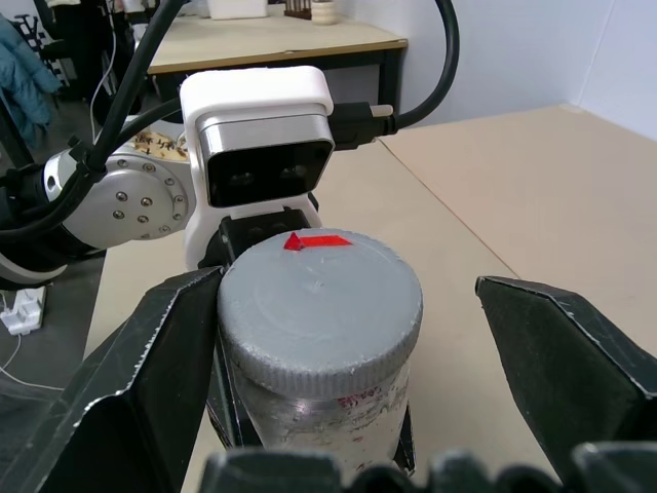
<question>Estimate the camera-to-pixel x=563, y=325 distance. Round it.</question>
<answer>around 7 centimetres</answer>
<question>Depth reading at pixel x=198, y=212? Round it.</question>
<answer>around 15 centimetres</answer>
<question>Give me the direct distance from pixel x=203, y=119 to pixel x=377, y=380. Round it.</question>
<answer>around 9 centimetres</answer>
